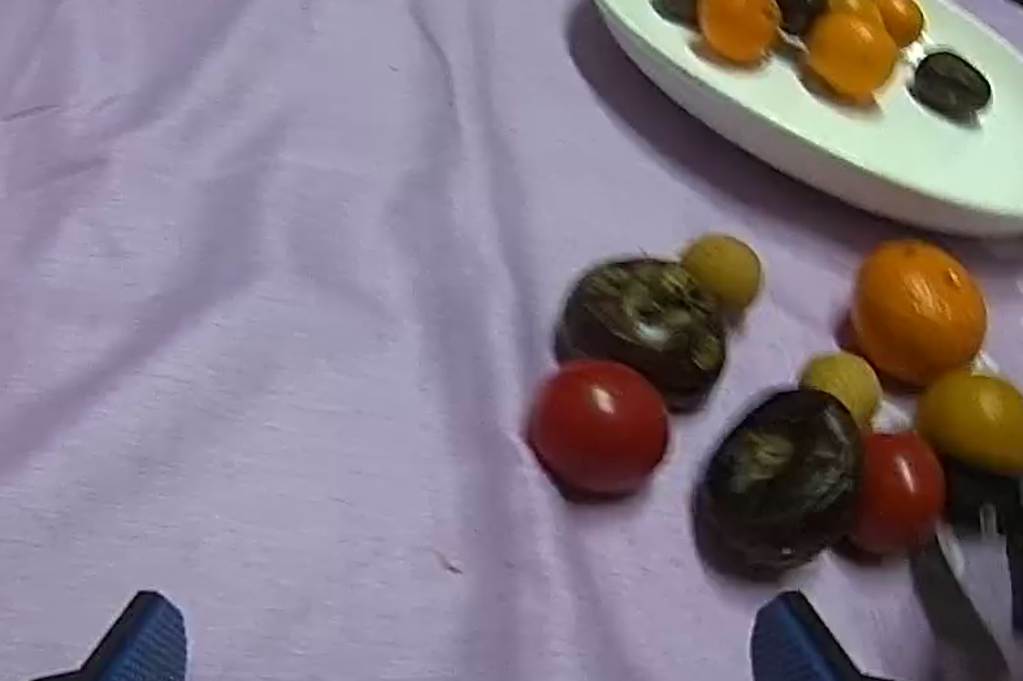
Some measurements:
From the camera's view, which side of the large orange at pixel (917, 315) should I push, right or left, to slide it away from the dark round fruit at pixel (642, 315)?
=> left
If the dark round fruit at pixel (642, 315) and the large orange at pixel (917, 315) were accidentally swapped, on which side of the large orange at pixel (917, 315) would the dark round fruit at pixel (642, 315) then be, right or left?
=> right
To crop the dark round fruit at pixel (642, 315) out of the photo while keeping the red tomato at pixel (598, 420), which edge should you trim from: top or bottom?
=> top
